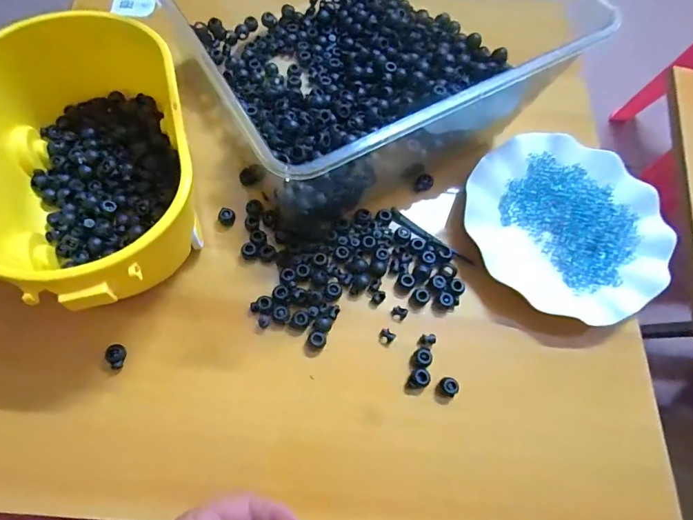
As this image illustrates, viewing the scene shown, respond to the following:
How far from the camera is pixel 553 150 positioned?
17.89 inches

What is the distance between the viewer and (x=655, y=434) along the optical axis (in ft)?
1.225

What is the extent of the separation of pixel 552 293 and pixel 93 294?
0.368 metres

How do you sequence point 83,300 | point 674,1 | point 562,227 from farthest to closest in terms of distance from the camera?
1. point 674,1
2. point 562,227
3. point 83,300

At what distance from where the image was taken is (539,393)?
0.384m

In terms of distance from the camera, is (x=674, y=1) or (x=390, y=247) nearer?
(x=390, y=247)

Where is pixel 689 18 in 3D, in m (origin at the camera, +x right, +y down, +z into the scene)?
(0.753, -0.535, 1.040)

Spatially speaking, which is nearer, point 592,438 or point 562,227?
point 592,438

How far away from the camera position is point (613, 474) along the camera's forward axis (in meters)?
0.363

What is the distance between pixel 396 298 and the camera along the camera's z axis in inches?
15.44

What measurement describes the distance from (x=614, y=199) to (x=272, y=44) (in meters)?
0.389

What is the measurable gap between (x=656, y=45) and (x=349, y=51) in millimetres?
1004

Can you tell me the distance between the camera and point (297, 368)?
0.358 metres

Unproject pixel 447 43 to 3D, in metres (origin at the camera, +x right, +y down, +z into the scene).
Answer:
(0.099, -0.217, 0.445)

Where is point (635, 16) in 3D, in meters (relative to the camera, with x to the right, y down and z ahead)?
(0.692, -0.589, 1.122)

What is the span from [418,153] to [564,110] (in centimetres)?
21.5

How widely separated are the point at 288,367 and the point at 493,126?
30.0cm

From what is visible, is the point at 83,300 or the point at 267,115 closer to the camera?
the point at 83,300

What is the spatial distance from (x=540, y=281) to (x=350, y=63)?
29.1cm

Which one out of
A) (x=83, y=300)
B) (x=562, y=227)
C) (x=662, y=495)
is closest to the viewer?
(x=83, y=300)

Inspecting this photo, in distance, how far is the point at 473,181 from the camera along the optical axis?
425 mm

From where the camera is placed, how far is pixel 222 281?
371 mm

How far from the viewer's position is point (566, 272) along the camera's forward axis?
0.415m
